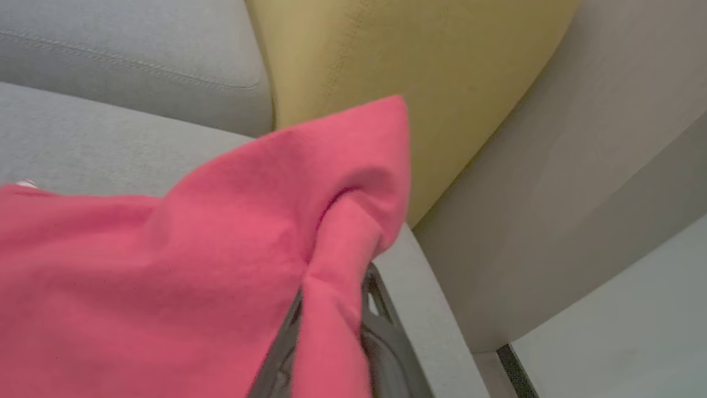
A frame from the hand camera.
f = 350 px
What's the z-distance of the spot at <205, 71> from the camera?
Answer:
478 millimeters
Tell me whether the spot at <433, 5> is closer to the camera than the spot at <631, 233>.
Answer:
yep
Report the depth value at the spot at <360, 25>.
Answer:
431 millimeters
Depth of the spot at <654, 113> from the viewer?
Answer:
410 millimeters
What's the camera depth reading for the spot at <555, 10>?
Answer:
446 millimeters
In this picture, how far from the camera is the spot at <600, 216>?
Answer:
460 millimeters
